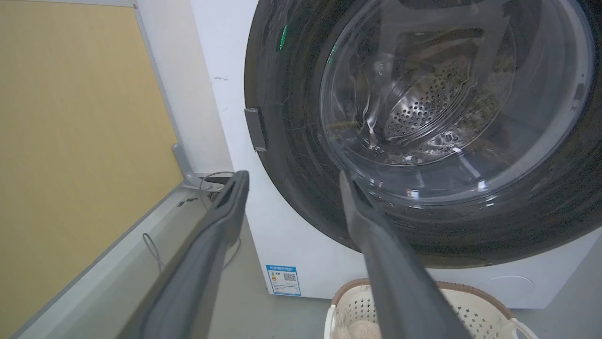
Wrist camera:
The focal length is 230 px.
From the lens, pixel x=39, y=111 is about 53.1 cm away.
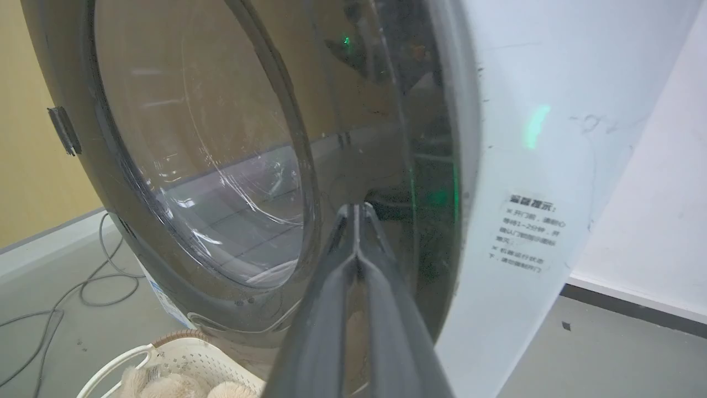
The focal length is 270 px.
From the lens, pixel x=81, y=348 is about 55.4 cm away.
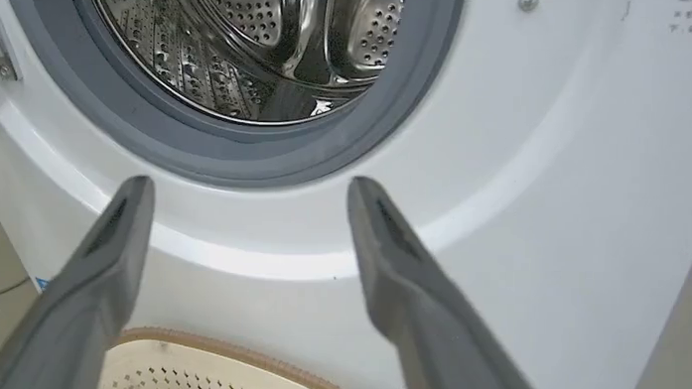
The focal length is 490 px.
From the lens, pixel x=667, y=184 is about 28.7 cm away.
